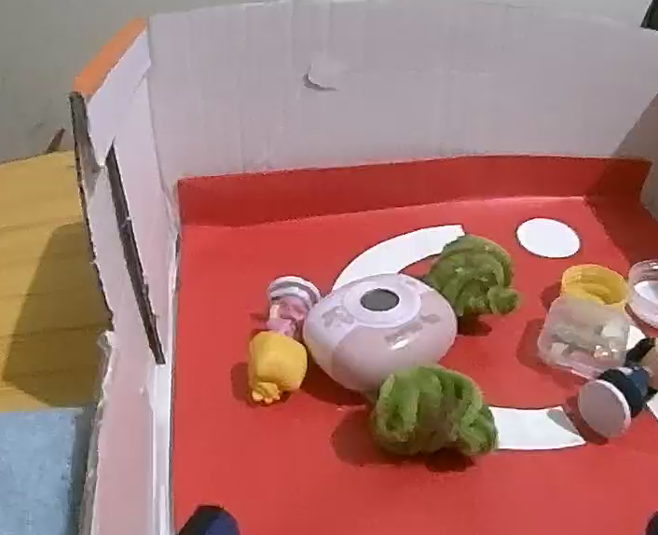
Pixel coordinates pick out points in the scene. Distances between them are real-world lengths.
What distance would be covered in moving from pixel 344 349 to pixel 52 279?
0.565 feet

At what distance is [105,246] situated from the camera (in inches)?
6.44

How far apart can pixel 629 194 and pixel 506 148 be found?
8.6 cm

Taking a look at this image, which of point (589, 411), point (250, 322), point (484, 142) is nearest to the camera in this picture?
point (589, 411)

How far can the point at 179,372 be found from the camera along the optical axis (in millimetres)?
207

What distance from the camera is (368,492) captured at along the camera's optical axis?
16.1cm

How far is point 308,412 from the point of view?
0.189 m

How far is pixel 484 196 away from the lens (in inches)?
11.55

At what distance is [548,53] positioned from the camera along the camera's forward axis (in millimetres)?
254

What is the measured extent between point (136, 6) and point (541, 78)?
1.106 meters

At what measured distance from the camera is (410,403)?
6.25 inches

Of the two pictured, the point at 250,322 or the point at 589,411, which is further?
the point at 250,322

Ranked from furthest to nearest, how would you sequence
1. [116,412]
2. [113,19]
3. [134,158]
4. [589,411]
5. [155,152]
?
1. [113,19]
2. [155,152]
3. [134,158]
4. [589,411]
5. [116,412]

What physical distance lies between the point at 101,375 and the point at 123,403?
1.7 cm

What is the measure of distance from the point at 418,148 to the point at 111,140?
0.529ft

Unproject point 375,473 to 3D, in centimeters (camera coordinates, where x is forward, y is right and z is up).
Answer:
(16.7, 1.3, -6.3)

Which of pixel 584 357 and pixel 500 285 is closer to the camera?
pixel 584 357

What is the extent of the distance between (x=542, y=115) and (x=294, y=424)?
0.198m

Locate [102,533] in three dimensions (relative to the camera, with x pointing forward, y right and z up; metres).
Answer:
(0.113, -0.054, -0.057)

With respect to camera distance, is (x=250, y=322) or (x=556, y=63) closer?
(x=250, y=322)

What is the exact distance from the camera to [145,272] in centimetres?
20.4

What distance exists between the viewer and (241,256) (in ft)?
0.858

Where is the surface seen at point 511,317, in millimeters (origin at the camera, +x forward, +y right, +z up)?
(228, 75, -20)
